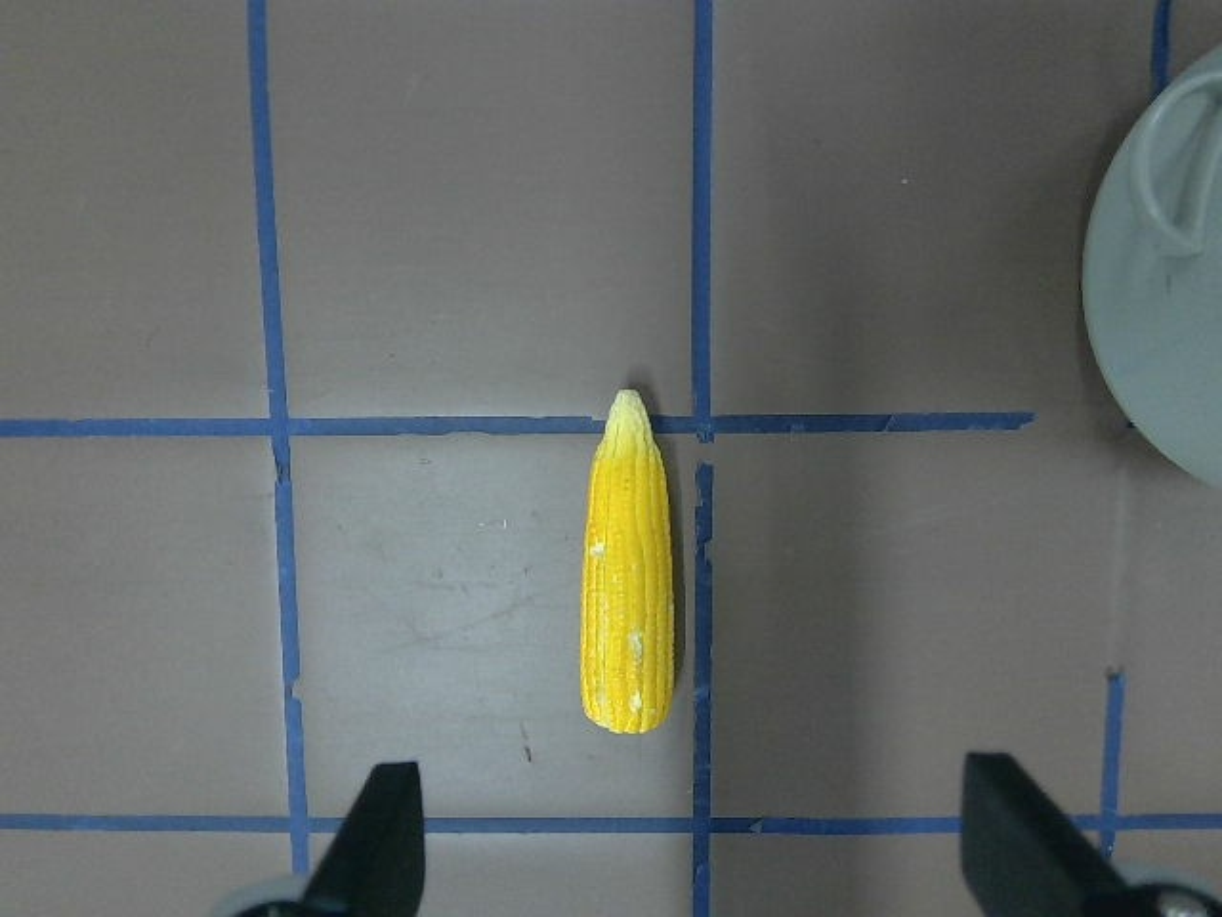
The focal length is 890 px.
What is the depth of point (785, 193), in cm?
47.6
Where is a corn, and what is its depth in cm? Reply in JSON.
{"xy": [625, 572], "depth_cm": 45.3}
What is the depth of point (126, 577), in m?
0.507
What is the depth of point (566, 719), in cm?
51.5
